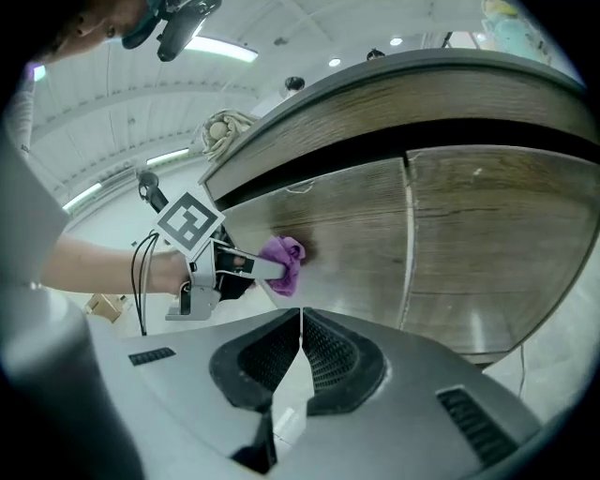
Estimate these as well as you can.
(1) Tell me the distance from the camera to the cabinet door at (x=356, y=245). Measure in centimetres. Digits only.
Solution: 19.1
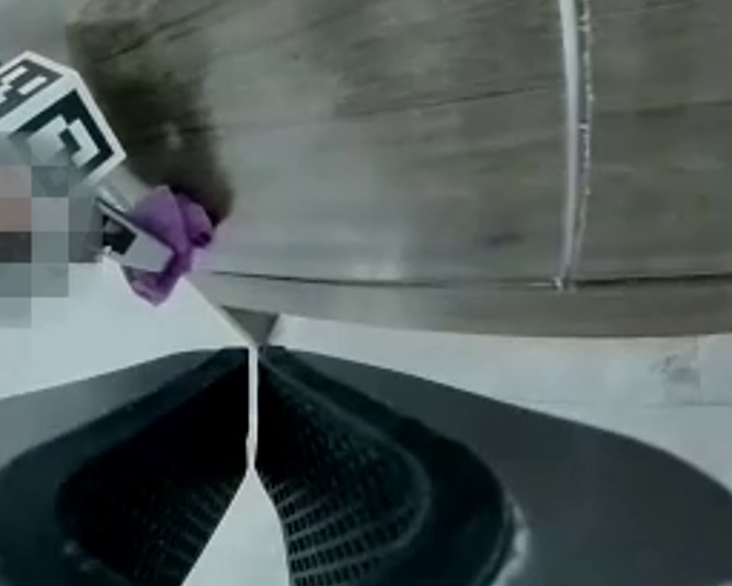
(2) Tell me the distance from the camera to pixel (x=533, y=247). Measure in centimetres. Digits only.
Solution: 30.1
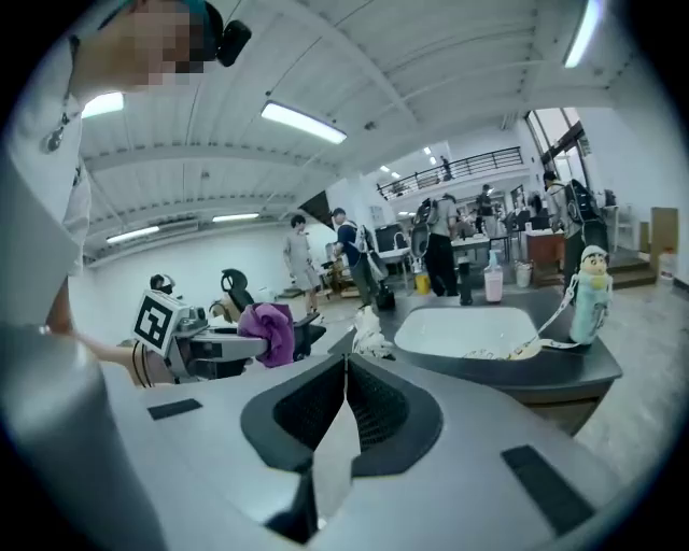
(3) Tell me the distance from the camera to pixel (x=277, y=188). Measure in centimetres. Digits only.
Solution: 370.7
